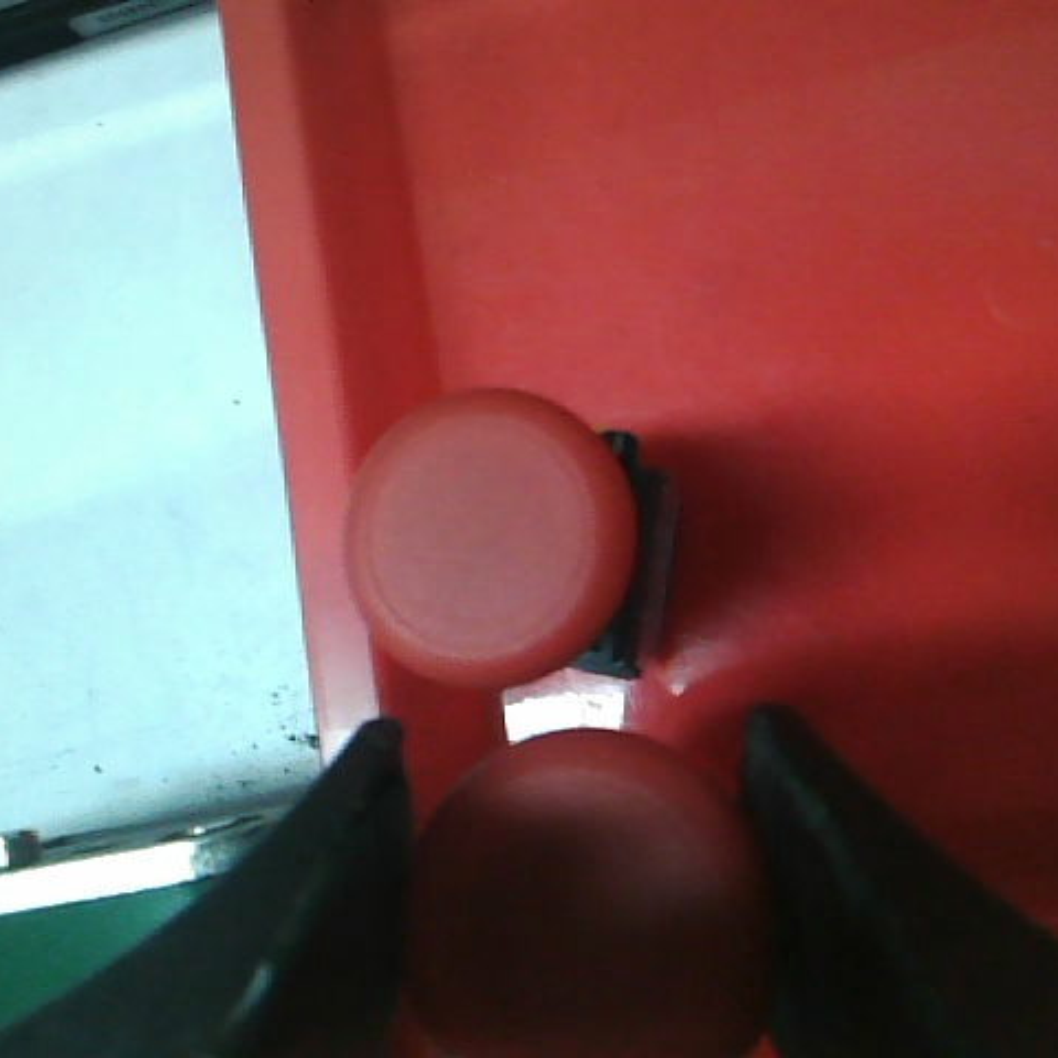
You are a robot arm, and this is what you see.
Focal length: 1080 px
Query: Determine the physical width of the red button at <492, 516>. [cm] Answer in a sentence.
Result: The estimated width of the red button at <492, 516> is 3.8 cm.
Query: what's the real distance the red tray at <918, 274> to the red button at <492, 516>
[cm] Answer in a sentence.
Result: The 3D distance between the red tray at <918, 274> and the red button at <492, 516> comes to 11.3 cm.
